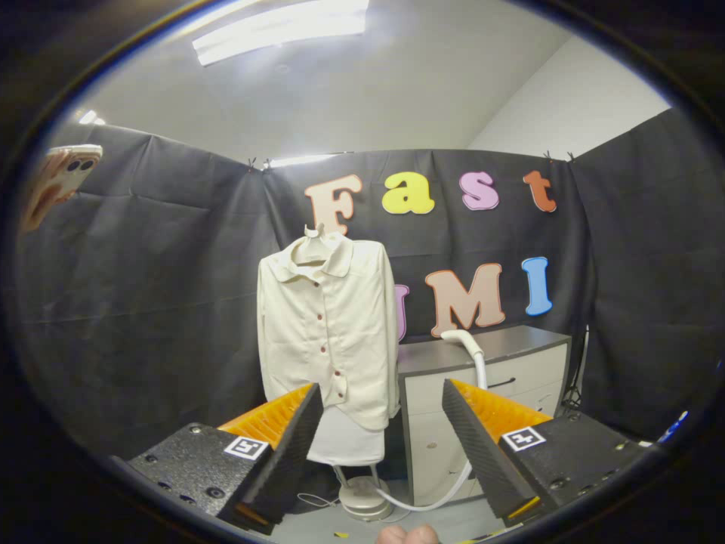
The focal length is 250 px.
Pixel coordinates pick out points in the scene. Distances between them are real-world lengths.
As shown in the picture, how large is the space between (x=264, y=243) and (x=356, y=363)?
71.2 cm

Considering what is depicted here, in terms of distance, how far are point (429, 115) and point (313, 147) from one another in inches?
47.81

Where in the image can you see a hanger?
(315, 236)

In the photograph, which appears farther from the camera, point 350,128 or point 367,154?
point 350,128

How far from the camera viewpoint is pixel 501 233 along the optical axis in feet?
3.225

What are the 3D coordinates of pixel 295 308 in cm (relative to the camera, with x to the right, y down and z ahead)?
(-19.2, 11.7, 68.0)

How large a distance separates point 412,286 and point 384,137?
2.023 m

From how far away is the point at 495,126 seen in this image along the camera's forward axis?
5.527 ft

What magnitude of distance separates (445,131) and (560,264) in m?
1.966

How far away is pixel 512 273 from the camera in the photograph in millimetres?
955

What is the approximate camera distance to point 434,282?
0.982 m

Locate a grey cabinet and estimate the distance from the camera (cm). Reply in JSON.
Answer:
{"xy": [498, 378], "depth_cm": 52.3}

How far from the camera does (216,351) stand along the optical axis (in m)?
0.704

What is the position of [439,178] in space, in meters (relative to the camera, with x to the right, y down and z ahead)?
(0.351, -0.505, 1.042)

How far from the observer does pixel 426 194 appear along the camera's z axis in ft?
3.392

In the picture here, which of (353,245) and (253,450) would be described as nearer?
(253,450)

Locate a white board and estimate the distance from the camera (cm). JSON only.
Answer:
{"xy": [347, 441], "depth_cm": 54.4}

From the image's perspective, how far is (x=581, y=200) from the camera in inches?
36.90

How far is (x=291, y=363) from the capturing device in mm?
645

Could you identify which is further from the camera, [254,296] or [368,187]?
[368,187]

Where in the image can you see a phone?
(56, 181)
